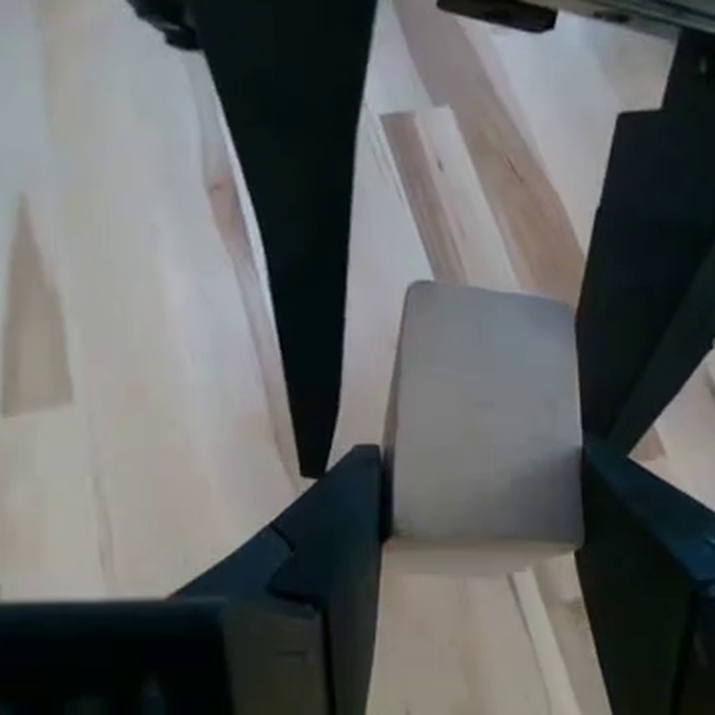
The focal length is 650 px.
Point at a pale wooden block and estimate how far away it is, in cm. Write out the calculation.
Position in the image: (485, 404)
Edge pixels: (388, 428), (578, 428)
Span in the image = 578 - 388 = 190 px
Physical span ≈ 3.3 cm
Depth = focal length · physical span / span in the image = 650 · 3.3 / 190 = 11.3 cm
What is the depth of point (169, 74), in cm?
36.7
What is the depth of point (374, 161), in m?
0.37
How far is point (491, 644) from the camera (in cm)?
28.3
